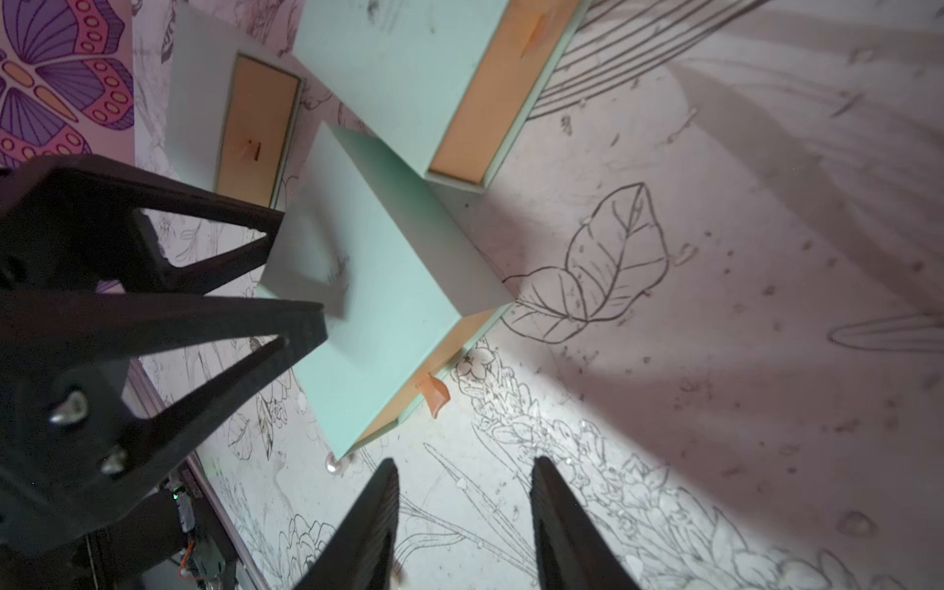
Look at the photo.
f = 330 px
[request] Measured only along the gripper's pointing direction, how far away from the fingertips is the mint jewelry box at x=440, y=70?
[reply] 4.7 cm
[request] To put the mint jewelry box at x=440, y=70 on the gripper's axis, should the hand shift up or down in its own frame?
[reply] up
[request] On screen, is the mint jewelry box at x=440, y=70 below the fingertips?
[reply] no
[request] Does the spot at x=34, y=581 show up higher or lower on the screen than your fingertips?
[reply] lower
